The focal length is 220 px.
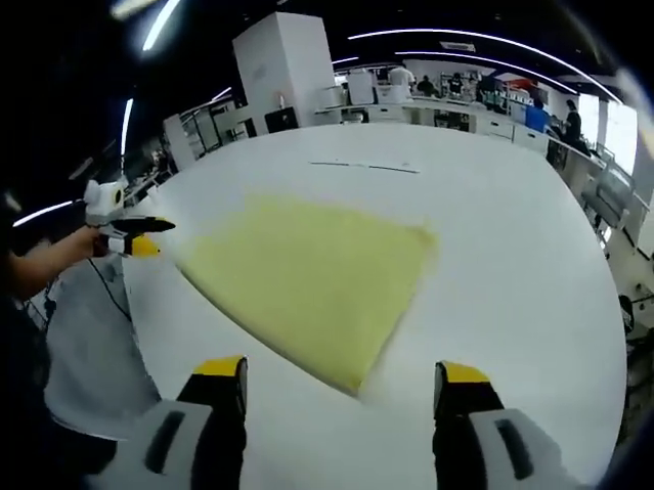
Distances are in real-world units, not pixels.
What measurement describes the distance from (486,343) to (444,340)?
0.044 meters

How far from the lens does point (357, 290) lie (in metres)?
0.218

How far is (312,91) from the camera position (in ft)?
7.928

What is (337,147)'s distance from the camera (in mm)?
651

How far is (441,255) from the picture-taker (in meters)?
0.234

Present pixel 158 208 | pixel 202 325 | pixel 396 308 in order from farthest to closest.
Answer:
pixel 158 208 → pixel 202 325 → pixel 396 308

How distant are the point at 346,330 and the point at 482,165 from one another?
1.720 feet

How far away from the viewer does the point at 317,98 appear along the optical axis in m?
2.293

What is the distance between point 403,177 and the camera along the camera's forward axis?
0.407 metres

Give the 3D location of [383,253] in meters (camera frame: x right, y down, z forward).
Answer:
(0.066, 0.009, 0.249)

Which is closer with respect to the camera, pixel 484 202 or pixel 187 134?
pixel 484 202

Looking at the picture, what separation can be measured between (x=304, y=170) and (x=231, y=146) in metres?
1.151

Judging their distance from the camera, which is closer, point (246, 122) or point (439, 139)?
point (439, 139)

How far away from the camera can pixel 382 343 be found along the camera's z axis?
170 mm

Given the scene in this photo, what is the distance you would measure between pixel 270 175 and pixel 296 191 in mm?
177

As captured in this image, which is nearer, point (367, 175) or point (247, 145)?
point (367, 175)

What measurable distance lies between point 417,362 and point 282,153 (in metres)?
0.761

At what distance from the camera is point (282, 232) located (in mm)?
327

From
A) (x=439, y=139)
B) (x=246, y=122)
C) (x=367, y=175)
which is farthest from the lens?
(x=246, y=122)

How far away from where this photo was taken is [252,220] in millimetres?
380

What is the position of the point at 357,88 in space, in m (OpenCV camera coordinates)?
(0.314, -1.758, 1.937)

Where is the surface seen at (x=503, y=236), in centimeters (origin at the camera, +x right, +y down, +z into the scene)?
(24.8, -1.7, 23.3)

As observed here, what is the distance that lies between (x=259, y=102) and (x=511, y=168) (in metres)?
3.179
